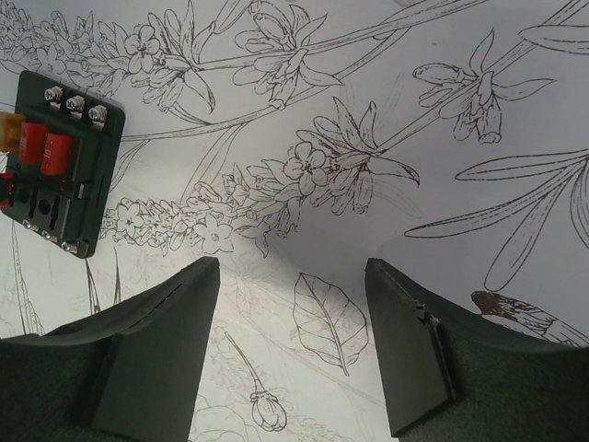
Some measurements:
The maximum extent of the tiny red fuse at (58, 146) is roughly 0.7 in.
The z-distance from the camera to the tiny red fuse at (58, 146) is 6.5 in.
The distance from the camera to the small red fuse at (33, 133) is 6.5 in.
